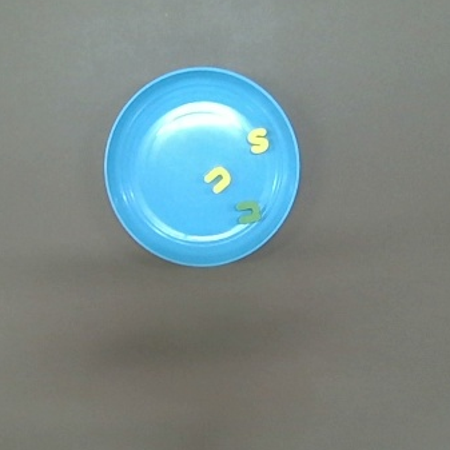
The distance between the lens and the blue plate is 21.1 inches.
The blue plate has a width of 7.7 inches.
